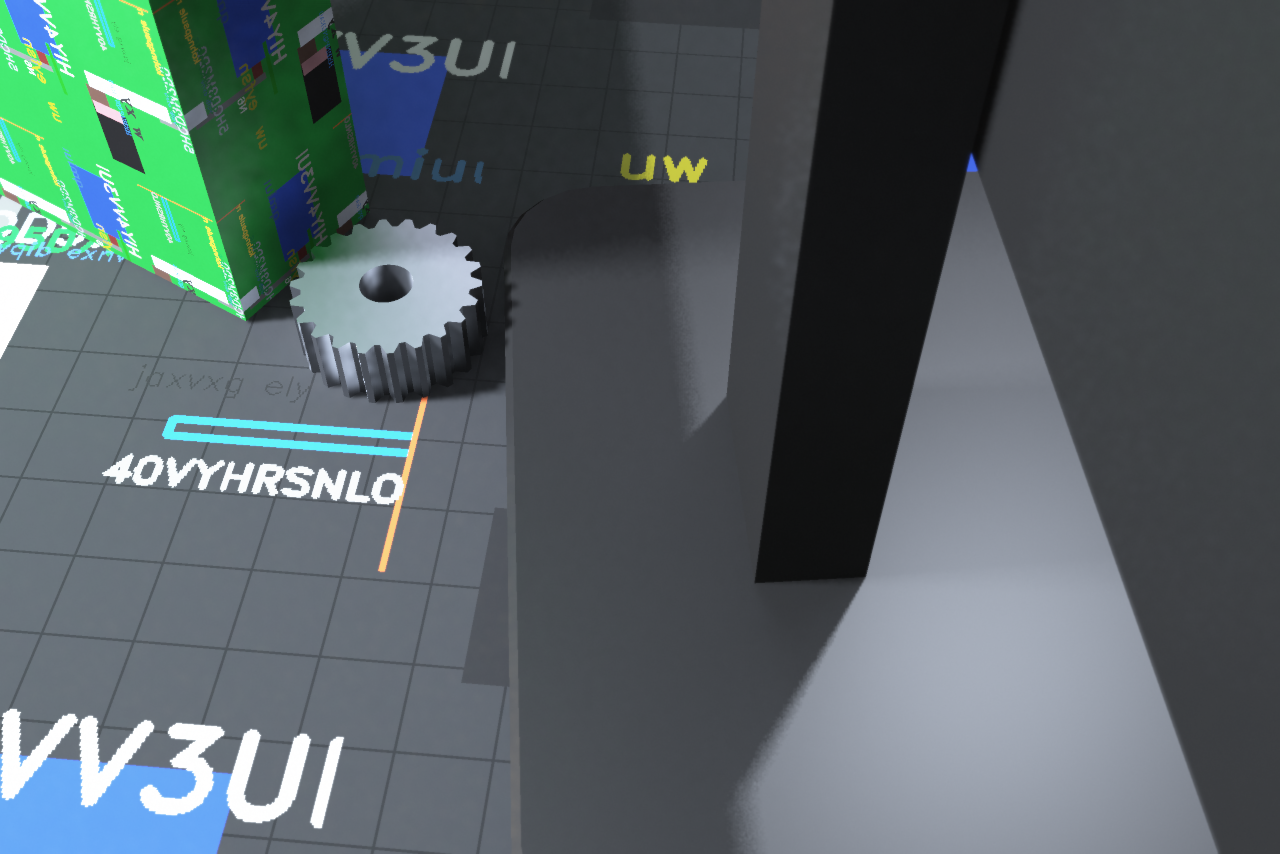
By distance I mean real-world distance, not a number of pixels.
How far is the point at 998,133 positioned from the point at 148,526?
8.59 inches

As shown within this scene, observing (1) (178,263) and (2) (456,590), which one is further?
(1) (178,263)

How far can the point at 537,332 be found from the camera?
1.149 ft

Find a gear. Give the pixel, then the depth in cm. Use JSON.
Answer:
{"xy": [395, 331], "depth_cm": 33.8}

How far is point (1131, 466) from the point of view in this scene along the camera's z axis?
0.16 m

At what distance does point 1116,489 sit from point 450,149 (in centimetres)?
28.7

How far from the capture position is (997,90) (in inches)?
7.96

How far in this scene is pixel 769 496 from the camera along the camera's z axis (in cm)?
27.7

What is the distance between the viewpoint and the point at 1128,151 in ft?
0.52

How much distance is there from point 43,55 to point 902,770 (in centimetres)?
25.8

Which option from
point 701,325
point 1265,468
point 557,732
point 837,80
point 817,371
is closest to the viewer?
point 1265,468

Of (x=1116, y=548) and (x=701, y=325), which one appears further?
(x=701, y=325)

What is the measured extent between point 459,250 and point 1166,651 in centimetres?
24.0

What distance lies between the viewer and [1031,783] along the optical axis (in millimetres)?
272

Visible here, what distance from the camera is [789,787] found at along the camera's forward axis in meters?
0.27

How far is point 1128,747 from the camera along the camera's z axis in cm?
27.8

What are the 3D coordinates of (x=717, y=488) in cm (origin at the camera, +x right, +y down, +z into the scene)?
(1.8, 1.4, 31.9)

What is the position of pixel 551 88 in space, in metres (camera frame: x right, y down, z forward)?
(-0.028, -0.107, 0.432)
